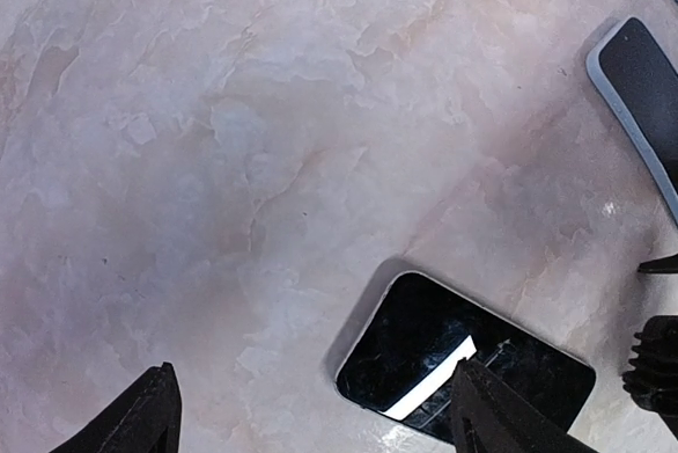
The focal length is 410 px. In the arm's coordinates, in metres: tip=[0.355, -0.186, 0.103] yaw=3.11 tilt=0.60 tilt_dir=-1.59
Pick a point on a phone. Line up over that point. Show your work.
Phone: pixel (418, 342)
Spot straight below the gripper: (314, 322)
Gap right in the image ≈ 0.050 m
Gap up in the image ≈ -0.013 m
Image right, in the arm's axes = (cos(yaw), sin(yaw)) = (cos(3.11), sin(3.11)) = (-1.000, 0.032)
Image up, in the arm's axes = (-sin(yaw), cos(yaw)) = (-0.032, -1.000)
Move = gap right × image right + gap up × image up = 0.050 × (-1.000, 0.032) + (-0.013) × (-0.032, -1.000) = (-0.050, 0.015) m
Target = tip + move = (0.355, -0.186) + (-0.050, 0.015) = (0.305, -0.171) m
Length of the move = √((-0.050)² + 0.015²) = 0.052 m
Lined up before moving (within 0.02 m)? 0.052 ≥ 0.02, so no
